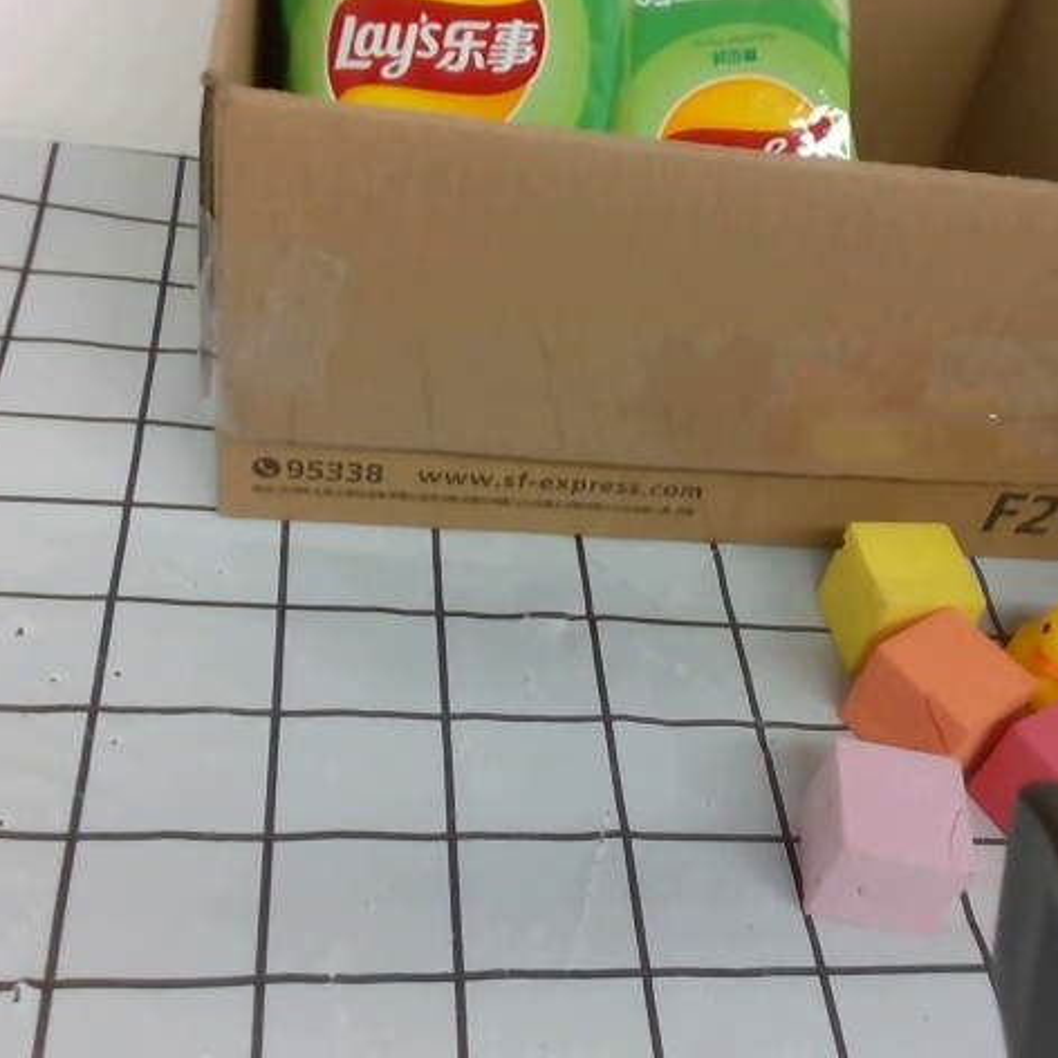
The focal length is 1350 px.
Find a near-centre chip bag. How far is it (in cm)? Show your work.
Position in the image: (489, 50)
Opposite edges: (290, 56), (617, 56)
Span in pixels = 617 - 290 = 327 px
Physical span ≈ 10.1 cm
Depth = focal length × physical span / span in pixels = 1350 × 10.1 / 327 = 41.7 cm
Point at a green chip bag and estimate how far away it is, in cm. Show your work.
Position in the image: (734, 61)
Opposite edges: (626, 70), (848, 70)
Span in pixels = 848 - 626 = 222 px
Physical span ≈ 7.0 cm
Depth = focal length × physical span / span in pixels = 1350 × 7.0 / 222 = 42.6 cm
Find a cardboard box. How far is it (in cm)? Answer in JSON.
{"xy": [474, 323], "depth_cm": 39.5}
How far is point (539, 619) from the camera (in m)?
0.446
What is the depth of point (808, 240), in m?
0.383
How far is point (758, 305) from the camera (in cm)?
40.0
